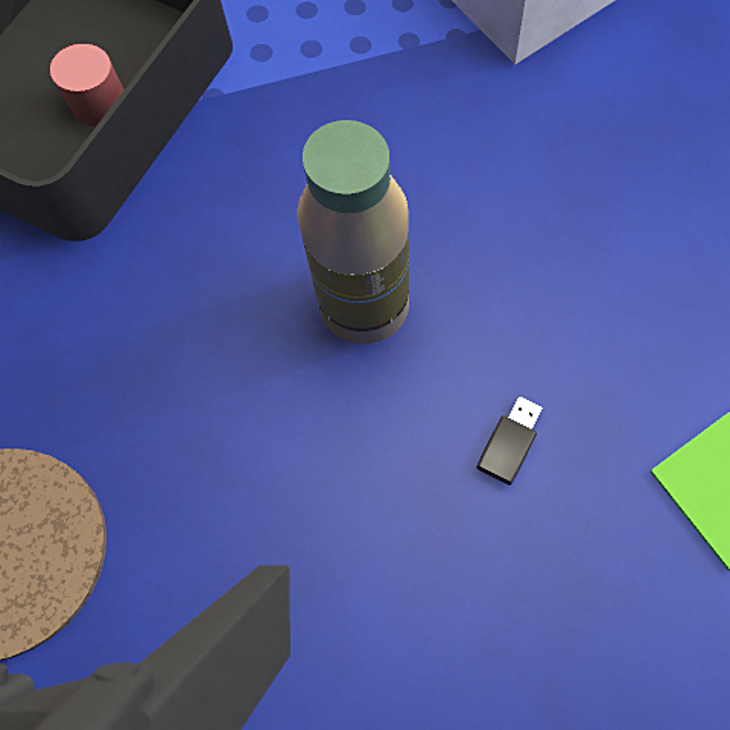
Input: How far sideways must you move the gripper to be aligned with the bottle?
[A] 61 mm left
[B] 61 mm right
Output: [A]
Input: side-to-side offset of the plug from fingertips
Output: 3 mm left
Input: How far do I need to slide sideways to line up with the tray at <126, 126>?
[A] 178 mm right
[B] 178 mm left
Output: [B]
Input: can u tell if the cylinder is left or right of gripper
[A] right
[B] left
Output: [B]
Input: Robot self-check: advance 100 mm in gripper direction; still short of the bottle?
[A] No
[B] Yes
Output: [B]
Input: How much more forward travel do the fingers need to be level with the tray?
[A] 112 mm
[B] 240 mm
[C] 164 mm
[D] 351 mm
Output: [B]
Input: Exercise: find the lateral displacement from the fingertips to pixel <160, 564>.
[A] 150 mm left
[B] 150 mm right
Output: [A]
